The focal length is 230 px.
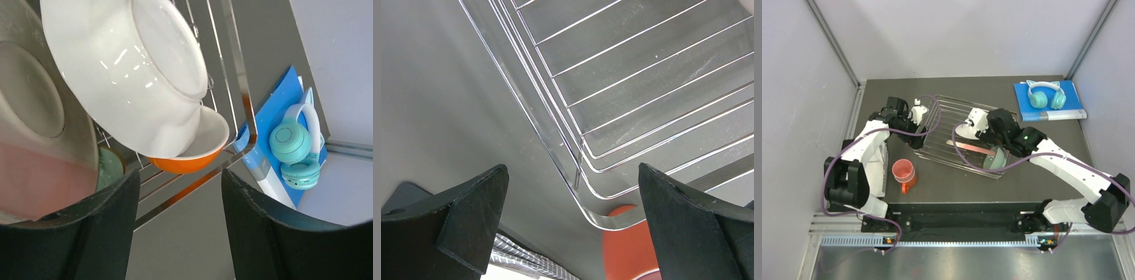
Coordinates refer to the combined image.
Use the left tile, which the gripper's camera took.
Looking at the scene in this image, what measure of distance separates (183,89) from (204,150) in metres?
0.079

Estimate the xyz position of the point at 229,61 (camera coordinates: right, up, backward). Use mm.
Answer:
(79, 146, -418)

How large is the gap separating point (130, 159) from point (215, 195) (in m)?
0.193

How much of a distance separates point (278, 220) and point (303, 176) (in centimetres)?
47.2

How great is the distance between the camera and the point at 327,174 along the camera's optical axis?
0.639 meters

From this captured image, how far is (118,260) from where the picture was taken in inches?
3.91

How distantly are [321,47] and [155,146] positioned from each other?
50.9 centimetres

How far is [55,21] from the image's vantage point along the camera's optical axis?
0.517 feet

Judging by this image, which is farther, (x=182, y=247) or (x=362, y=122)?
(x=362, y=122)

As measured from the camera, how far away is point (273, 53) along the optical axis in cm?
48.1

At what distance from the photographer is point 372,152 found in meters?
0.595

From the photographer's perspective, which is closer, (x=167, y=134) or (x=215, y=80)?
(x=167, y=134)

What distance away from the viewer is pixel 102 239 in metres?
0.080

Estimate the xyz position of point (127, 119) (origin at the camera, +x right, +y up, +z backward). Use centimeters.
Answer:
(-4.6, 1.7, -17.9)

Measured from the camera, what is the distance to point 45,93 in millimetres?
183

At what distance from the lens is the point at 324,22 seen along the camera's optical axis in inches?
18.61

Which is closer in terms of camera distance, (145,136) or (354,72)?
(145,136)
